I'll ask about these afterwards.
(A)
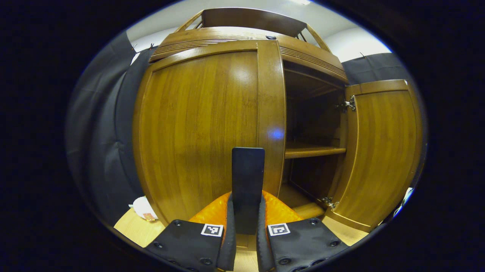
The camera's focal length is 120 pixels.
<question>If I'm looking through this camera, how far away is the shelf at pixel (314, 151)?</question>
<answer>Around 0.255 m.</answer>
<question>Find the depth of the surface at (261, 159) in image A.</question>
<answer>Around 0.111 m.</answer>
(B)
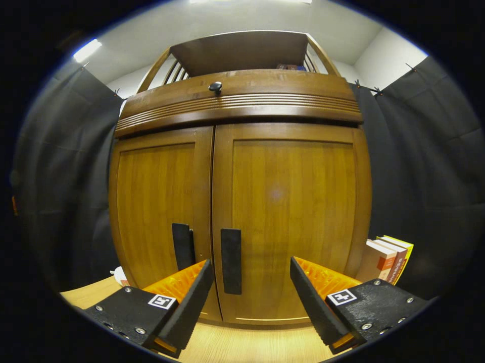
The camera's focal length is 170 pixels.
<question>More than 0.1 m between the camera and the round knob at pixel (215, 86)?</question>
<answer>Yes.</answer>
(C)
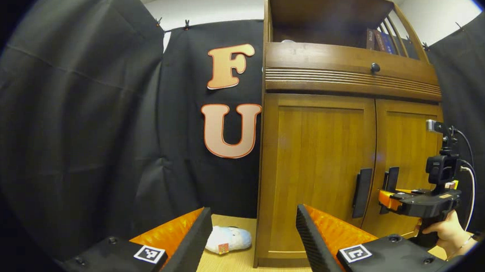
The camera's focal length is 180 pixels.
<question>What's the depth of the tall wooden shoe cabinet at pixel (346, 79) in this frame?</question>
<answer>Around 0.357 m.</answer>
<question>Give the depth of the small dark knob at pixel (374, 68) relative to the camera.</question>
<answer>Around 0.327 m.</answer>
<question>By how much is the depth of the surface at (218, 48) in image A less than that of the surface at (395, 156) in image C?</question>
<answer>0.196 m.</answer>
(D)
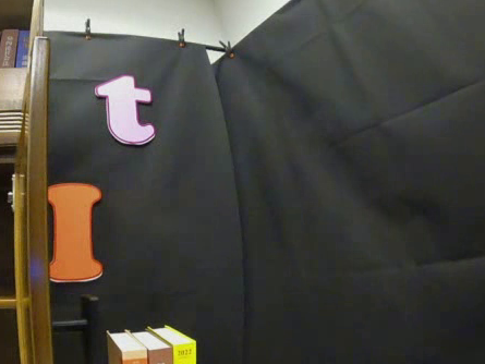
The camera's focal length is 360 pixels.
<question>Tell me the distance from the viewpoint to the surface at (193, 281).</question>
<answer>Around 0.874 m.</answer>
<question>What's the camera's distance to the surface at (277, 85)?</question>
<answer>Around 1.030 m.</answer>
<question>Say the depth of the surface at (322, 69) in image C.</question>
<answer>Around 0.371 m.</answer>
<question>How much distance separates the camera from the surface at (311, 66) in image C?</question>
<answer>Around 0.378 m.</answer>
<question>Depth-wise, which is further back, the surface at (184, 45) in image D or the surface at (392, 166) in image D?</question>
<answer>The surface at (184, 45) in image D.</answer>
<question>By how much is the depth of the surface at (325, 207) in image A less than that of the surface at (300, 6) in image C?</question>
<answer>0.266 m.</answer>
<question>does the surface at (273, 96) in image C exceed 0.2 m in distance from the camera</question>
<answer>Yes.</answer>
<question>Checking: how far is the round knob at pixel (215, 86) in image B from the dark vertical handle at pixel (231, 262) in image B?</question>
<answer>Around 0.312 m.</answer>
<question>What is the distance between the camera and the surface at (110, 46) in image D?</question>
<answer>Around 1.051 m.</answer>
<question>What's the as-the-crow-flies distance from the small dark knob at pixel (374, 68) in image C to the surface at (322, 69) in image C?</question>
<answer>Around 0.141 m.</answer>
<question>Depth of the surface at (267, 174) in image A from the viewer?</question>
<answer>Around 0.150 m.</answer>
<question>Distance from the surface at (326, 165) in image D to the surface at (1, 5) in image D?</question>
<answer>Around 0.861 m.</answer>
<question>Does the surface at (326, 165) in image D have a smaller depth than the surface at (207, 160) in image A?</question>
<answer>No.</answer>
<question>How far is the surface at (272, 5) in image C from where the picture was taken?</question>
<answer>Around 0.599 m.</answer>
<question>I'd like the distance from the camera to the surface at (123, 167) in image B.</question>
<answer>Around 0.258 m.</answer>
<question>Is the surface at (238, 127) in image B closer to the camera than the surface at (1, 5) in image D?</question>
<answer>Yes.</answer>
